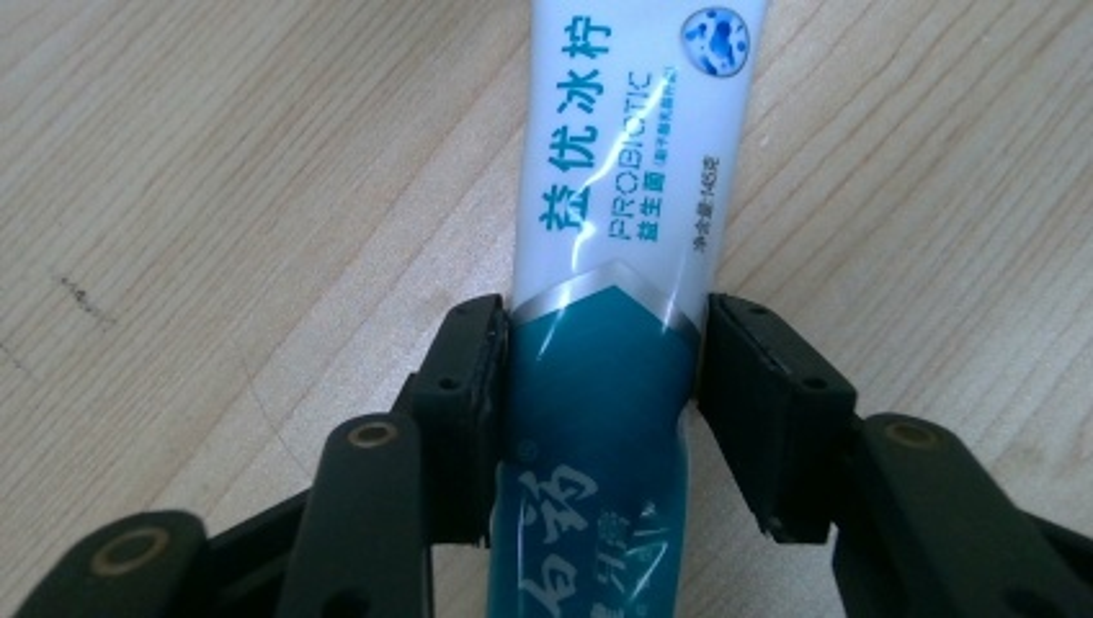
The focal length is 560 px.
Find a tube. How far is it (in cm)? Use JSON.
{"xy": [643, 63], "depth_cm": 9.4}
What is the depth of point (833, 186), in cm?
10.8
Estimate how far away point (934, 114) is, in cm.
10.5
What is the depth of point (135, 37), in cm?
11.9
